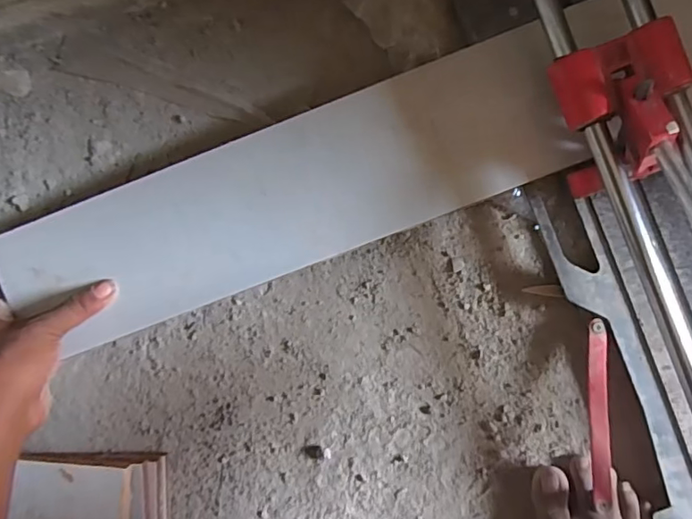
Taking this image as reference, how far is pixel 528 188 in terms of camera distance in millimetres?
413

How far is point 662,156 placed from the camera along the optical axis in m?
0.32

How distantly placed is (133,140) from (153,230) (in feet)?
0.30

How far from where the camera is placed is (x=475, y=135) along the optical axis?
0.41 m

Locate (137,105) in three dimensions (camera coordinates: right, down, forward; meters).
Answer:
(-0.177, -0.132, 0.485)

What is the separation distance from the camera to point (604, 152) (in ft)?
1.12

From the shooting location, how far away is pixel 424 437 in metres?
0.45

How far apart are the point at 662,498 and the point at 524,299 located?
188 mm

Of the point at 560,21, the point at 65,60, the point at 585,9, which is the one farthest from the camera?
the point at 65,60

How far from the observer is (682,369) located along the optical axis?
338 mm

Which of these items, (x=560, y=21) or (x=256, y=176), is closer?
(x=560, y=21)

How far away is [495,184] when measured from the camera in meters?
0.41

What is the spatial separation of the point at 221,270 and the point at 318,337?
0.316ft

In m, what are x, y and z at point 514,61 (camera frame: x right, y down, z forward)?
(0.130, -0.152, 0.402)

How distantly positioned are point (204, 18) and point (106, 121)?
12.2cm

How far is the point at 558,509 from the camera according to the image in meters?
0.41

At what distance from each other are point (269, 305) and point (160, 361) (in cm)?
11.0

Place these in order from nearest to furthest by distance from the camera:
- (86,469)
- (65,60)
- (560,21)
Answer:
(560,21), (86,469), (65,60)

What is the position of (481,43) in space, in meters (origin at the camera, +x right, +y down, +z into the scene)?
(0.105, -0.167, 0.406)

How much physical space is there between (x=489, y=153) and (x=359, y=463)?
0.28 m

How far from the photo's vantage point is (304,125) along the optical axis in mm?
425

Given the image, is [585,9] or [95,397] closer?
[585,9]

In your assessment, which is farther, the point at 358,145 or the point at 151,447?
the point at 151,447
